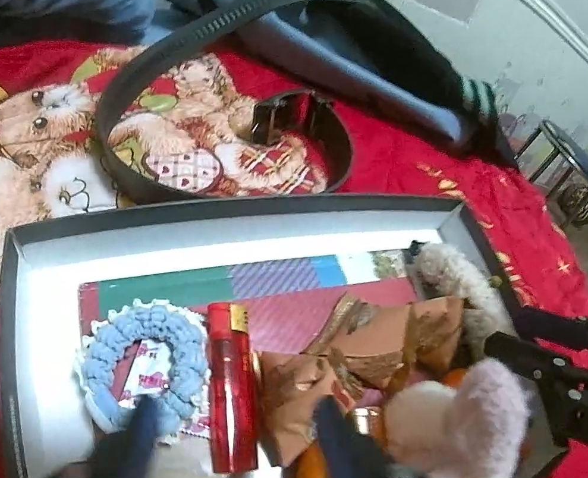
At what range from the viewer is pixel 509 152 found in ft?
1.41

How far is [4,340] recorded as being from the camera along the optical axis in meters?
0.12

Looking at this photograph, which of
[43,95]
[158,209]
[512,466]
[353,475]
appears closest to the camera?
[353,475]

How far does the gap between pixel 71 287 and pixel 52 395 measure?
59mm

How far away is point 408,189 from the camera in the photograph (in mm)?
309

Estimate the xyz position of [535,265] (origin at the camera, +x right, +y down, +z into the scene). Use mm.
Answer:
(258, 15, 327)

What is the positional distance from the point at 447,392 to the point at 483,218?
0.23 m

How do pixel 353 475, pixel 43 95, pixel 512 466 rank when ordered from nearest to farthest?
pixel 353 475 → pixel 512 466 → pixel 43 95

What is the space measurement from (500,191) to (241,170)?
1.034 feet

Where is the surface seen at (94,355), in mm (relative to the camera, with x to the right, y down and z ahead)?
(-86, 49, 136)

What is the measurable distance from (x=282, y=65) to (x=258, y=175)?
0.18m

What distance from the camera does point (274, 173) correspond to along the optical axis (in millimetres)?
267

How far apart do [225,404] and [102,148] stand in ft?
0.63

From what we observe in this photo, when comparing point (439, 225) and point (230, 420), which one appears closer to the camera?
point (230, 420)

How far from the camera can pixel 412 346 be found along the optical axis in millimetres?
170

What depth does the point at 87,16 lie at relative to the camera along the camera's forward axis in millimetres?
292

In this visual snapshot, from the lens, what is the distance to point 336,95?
374mm

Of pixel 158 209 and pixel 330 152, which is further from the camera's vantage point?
pixel 330 152

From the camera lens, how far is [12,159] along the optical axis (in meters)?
0.21

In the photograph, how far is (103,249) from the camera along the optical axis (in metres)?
0.17

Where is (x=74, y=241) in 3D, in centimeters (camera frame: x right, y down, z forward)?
(-11.0, -0.2, 16.2)

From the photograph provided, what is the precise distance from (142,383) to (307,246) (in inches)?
4.98

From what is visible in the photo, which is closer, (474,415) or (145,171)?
(474,415)
